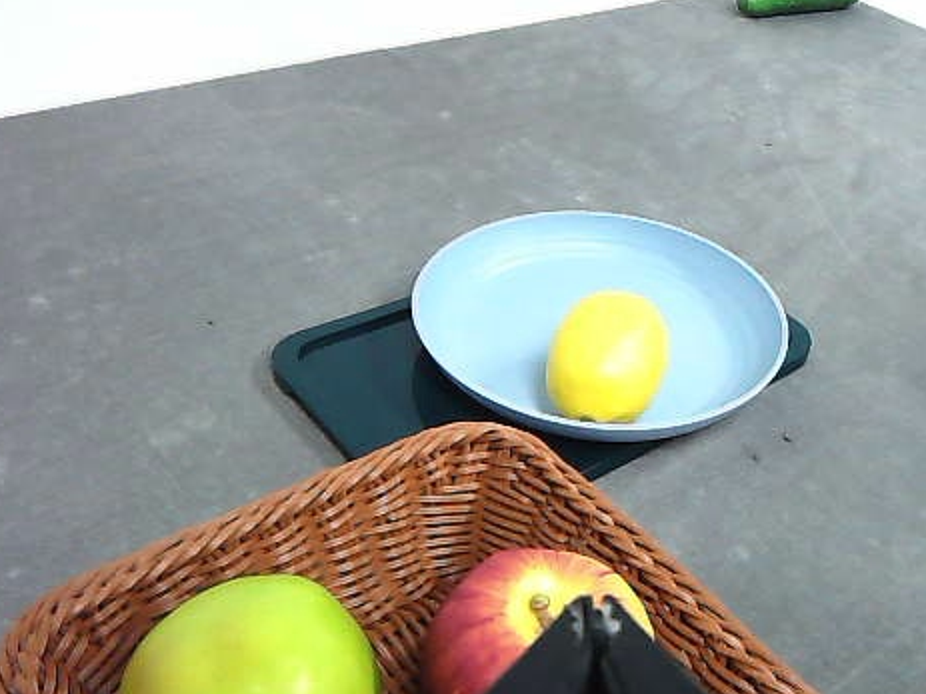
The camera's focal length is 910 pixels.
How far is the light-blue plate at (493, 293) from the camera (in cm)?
49.2
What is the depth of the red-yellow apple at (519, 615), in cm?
28.6
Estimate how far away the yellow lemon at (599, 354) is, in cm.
44.7
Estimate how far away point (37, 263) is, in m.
0.513
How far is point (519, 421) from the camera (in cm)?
43.7
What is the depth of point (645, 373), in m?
0.432
